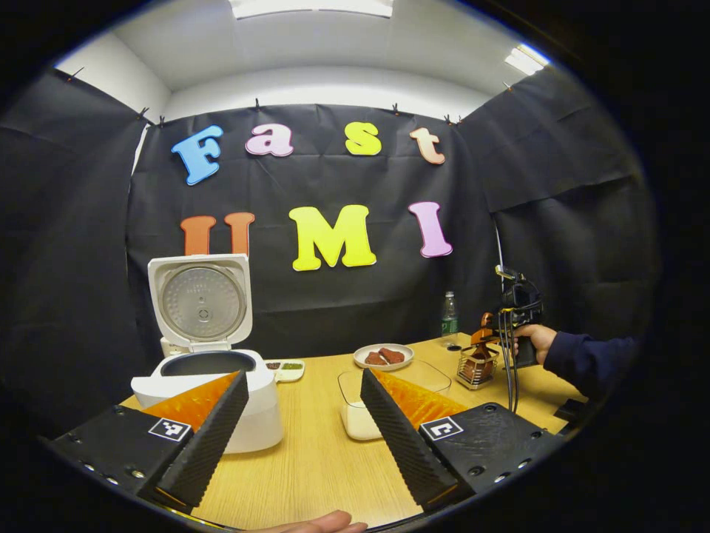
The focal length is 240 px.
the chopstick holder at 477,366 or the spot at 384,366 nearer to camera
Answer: chopstick holder at 477,366
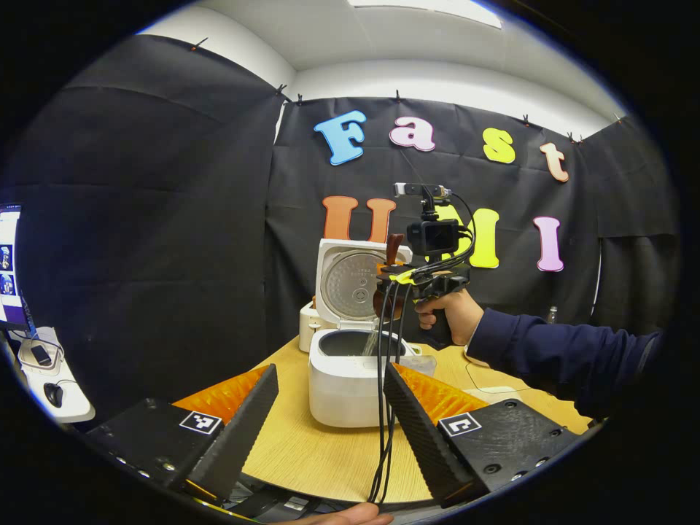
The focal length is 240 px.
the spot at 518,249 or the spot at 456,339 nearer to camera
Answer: spot at 456,339
